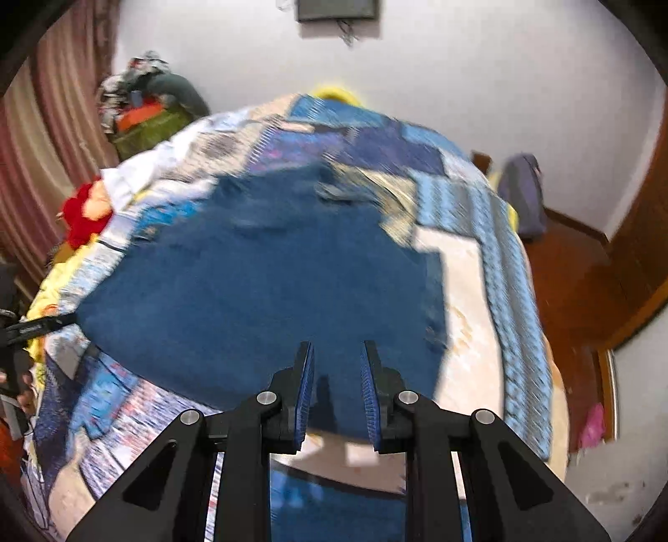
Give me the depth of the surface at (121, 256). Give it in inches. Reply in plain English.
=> Close to 13 in.
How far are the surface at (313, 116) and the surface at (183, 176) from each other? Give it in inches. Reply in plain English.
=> Around 14 in, point to point.
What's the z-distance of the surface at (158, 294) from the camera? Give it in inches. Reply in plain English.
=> Estimated at 10 in.
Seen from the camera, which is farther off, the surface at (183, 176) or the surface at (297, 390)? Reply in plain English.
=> My answer is the surface at (183, 176).
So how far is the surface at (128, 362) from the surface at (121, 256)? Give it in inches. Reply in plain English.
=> Just about 10 in.
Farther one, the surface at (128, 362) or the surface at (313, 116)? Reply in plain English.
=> The surface at (313, 116) lies farther out.
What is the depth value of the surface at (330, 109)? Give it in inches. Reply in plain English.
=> The surface at (330, 109) sits about 23 in away.
